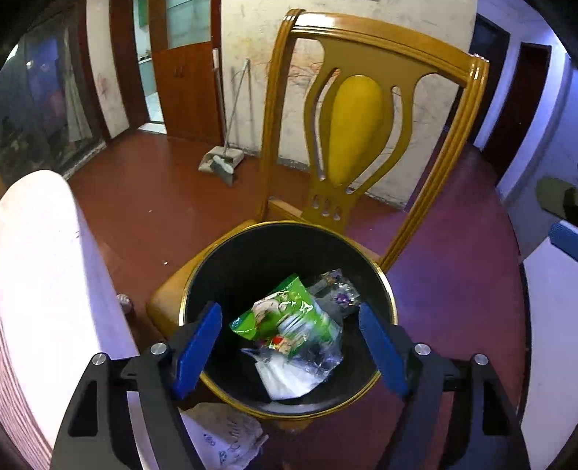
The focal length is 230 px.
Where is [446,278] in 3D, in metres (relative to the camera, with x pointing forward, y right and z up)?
(1.011, 0.874, -0.230)

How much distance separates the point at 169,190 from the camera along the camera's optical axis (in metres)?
1.313

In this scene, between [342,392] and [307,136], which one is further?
[307,136]

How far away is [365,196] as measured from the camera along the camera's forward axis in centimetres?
137.2

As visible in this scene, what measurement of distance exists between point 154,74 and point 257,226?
2.061 metres

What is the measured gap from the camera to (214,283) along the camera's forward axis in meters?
0.290

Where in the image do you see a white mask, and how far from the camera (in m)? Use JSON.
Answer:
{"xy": [286, 377], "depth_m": 0.254}

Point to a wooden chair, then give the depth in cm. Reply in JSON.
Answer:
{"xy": [356, 117], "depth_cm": 36.5}

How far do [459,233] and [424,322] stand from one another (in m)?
0.776

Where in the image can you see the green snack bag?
(289,311)

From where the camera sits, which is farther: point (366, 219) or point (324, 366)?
point (366, 219)

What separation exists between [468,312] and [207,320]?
1.338m

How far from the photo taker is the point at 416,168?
1.097 m

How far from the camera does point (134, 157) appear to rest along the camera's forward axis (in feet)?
5.256

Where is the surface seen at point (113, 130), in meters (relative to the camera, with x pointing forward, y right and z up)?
(1.809, -2.024, 1.231)

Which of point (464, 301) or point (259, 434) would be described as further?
point (464, 301)

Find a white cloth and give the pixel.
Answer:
(41, 289)

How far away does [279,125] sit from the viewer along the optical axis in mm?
480

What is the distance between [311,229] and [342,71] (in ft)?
0.990

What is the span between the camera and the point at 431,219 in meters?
1.286

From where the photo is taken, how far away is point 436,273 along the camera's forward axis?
3.382ft
